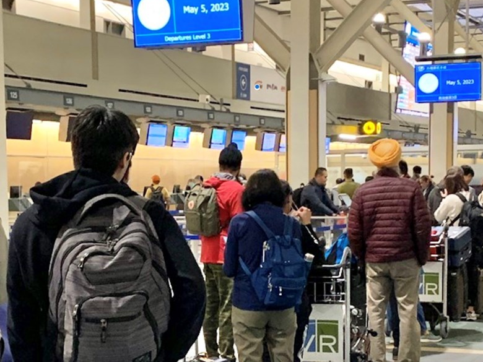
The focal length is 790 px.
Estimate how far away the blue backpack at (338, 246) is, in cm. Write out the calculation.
Endpoints: (346, 232), (328, 264)
Actual span ≈ 27.4 cm
Apparent span = sqrt((346 - 328)^2 + (264 - 232)^2) = 37 px
Distance from the camera = focal length * actual span / apparent span = 790 * 27.4 / 37 = 585.0 cm
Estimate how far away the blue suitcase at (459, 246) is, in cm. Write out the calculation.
Endpoints: (458, 226), (458, 267)
Actual span ≈ 39.6 cm
Apparent span = 267 - 226 = 41 px
Distance from the camera = focal length * actual span / apparent span = 790 * 39.6 / 41 = 763.0 cm
